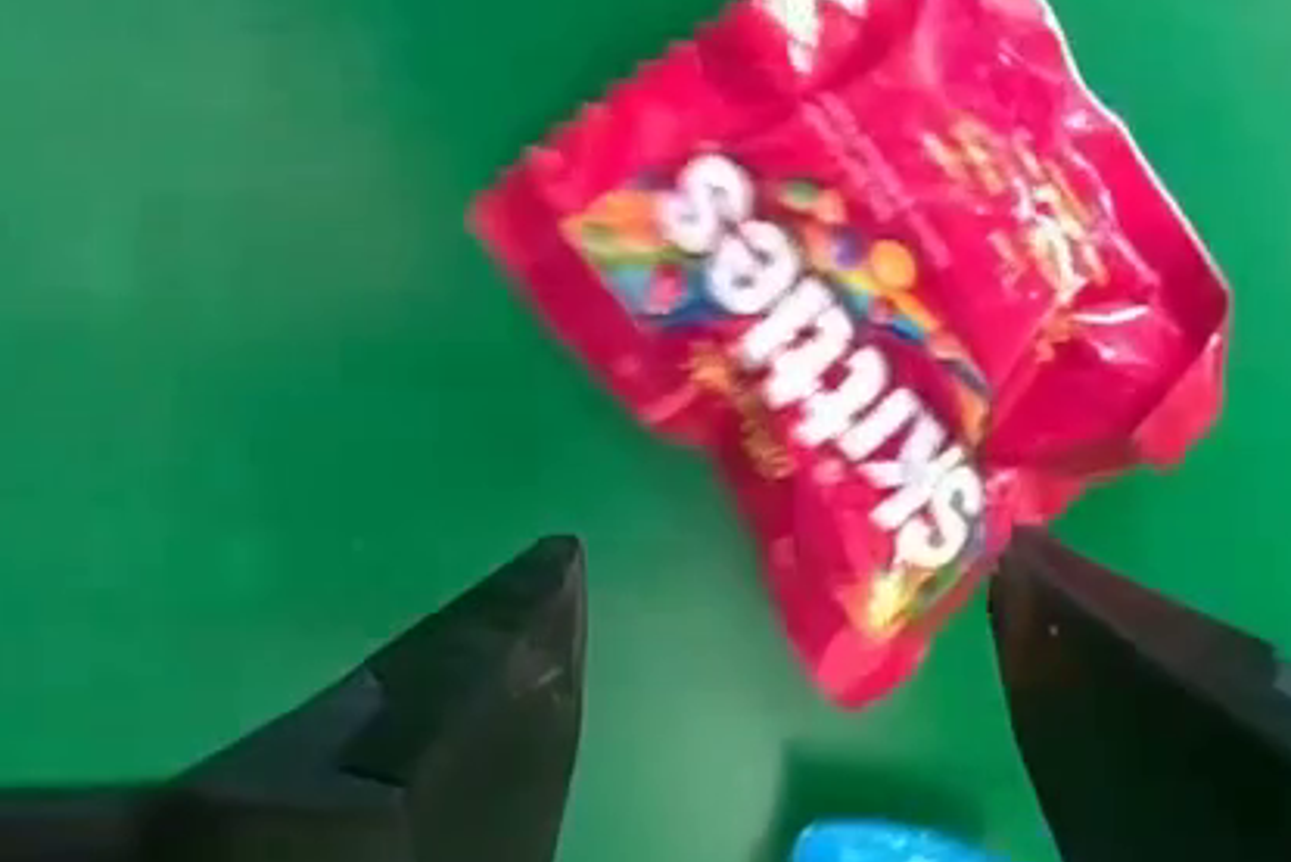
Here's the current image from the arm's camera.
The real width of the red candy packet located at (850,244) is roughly 6.5 cm.
